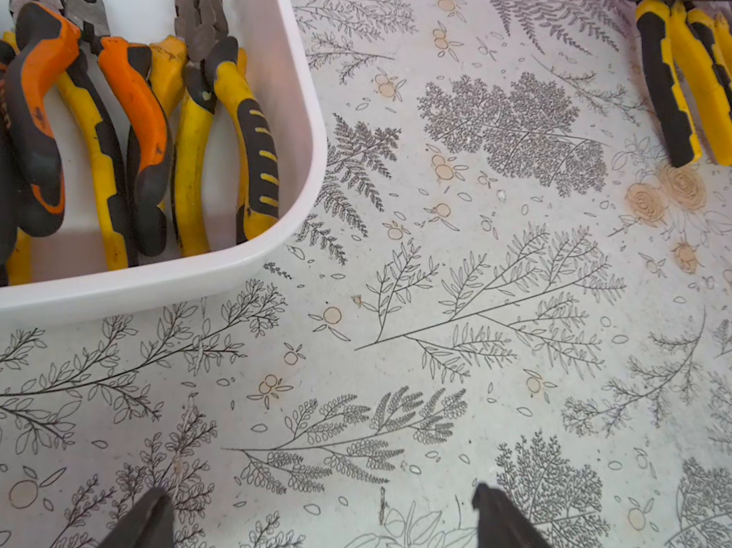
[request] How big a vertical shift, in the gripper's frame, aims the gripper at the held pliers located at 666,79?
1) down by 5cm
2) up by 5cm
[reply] 2) up by 5cm
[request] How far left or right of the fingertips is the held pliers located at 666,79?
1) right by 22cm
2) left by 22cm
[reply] 1) right by 22cm
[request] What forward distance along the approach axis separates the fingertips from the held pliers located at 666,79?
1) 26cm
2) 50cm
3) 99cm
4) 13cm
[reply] 1) 26cm
